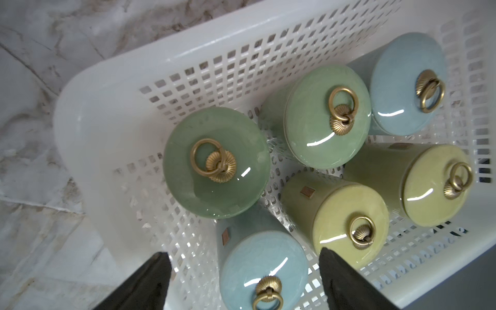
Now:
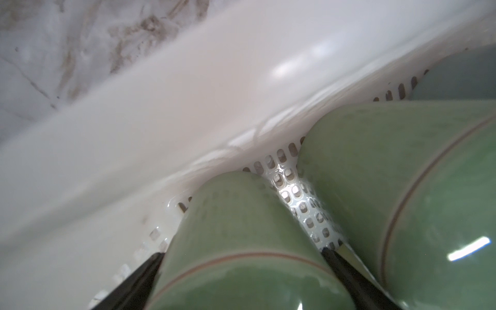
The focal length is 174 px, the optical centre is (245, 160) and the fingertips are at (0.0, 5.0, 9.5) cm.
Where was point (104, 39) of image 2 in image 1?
[148, 30]
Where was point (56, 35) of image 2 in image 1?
[118, 23]
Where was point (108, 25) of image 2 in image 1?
[152, 24]
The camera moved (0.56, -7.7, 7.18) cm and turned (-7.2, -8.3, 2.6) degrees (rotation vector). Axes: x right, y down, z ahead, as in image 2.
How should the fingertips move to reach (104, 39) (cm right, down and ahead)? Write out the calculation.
Same point in image 1: (148, 30)
Lens distortion: small
Corrected for the turn = (148, 30) rotated by (7.2, 8.3, -2.6) degrees = (164, 8)
Shift in x = 164 − 104 = 60 px
Pixels from centre = 164 − 245 = -81 px
Depth = (focal length × move right − pixels from centre × move ahead) / shift = (174 × 0.56 − (-81) × 7.18) / 60 = (97.44 − (-581.58)) / 60 = 679.02 / 60 = 11.3 cm
Right of the camera ≈ -9.1 cm
Down from the camera ≈ -7.4 cm
Offset = (right, down, depth) − fingertips = (-9.1, -7.4, 11.3) − (0.0, 5.0, 9.5) = (-9.1, -12.4, 1.8) cm
If I closed now, would that point be between the fingertips? no
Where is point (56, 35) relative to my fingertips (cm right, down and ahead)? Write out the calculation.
Same point in image 1: (118, 23)
Lens distortion: small
Corrected for the turn = (118, 23) rotated by (7.2, 8.3, -2.6) degrees = (136, 5)
Shift in x = 136 − 56 = 80 px
Pixels from centre = 136 − 245 = -109 px
Depth = (focal length × move right − pixels from centre × move ahead) / shift = (174 × 0.56 − (-109) × 7.18) / 80 = (97.44 − (-782.62)) / 80 = 880.06 / 80 = 11.0 cm
Right of the camera ≈ -11.9 cm
Down from the camera ≈ -7.5 cm
Offset = (right, down, depth) − fingertips = (-11.9, -7.5, 11.0) − (0.0, 5.0, 9.5) = (-11.9, -12.5, 1.5) cm
If I closed now, would that point be between the fingertips? no
